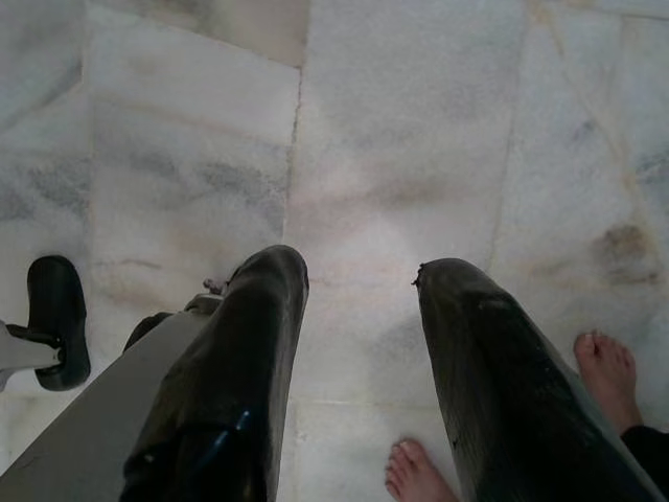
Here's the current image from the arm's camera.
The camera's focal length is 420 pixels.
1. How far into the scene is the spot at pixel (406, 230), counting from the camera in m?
roughly 0.656m
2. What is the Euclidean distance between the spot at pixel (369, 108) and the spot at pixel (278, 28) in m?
roughly 0.176m
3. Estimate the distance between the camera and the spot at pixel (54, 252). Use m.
roughly 0.626m
